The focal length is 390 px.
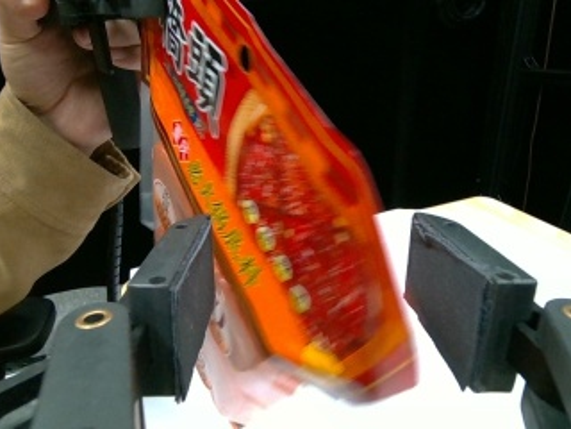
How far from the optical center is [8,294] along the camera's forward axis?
1.102 ft

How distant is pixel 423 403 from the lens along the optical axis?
11.71 inches

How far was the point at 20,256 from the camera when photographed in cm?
32.2

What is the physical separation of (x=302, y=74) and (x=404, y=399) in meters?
1.057

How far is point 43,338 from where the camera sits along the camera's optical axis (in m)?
0.384

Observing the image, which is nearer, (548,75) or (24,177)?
(24,177)

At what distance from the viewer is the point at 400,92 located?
1.314 meters

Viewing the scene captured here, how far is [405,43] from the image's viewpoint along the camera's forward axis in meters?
1.251

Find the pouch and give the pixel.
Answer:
(284, 222)

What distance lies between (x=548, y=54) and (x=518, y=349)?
1514 millimetres

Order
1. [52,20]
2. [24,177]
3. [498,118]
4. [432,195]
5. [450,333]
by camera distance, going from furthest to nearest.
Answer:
[432,195] > [498,118] > [24,177] > [52,20] > [450,333]

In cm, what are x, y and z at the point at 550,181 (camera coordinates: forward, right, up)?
(141.5, 95.9, 12.0)

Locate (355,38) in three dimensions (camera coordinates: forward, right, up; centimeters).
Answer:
(119.8, 21.7, 54.3)

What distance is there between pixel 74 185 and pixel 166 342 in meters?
0.279

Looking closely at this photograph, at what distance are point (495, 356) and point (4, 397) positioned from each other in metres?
0.089

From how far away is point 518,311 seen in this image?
0.246 ft

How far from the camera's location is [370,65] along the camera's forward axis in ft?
4.087

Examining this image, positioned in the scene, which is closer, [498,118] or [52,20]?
[52,20]
